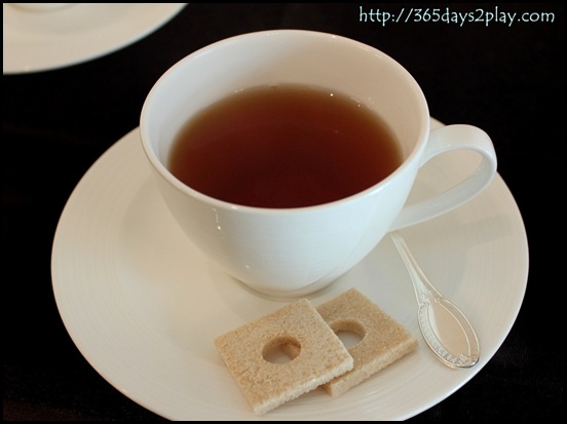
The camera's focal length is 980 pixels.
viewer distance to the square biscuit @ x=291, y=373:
29.8cm
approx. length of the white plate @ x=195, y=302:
15.7cm
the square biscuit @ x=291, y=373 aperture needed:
3.6cm
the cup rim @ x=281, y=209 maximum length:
8.8cm
